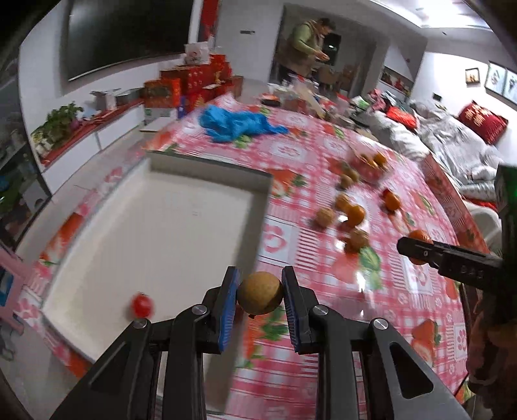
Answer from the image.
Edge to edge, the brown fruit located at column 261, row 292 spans 2.6 cm.
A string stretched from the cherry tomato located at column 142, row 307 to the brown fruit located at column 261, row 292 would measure 12.3 cm.
